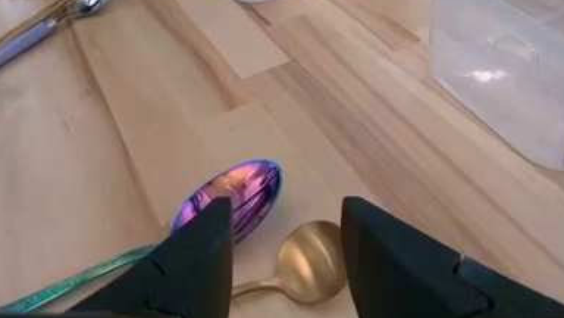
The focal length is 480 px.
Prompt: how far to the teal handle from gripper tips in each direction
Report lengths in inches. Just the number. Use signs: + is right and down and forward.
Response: (-4.4, 3.9, 3.6)

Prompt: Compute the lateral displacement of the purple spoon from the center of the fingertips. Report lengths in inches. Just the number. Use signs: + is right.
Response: -0.5

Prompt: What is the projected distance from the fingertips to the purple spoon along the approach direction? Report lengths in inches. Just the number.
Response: 4.6

